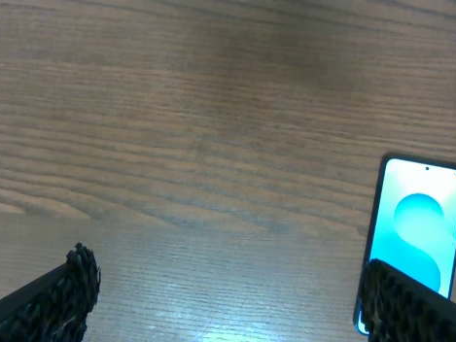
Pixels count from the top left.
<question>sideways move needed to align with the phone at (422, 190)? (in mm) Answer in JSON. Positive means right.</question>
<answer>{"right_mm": 170}</answer>
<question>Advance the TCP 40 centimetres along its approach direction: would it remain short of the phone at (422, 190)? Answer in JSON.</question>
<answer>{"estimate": false}</answer>
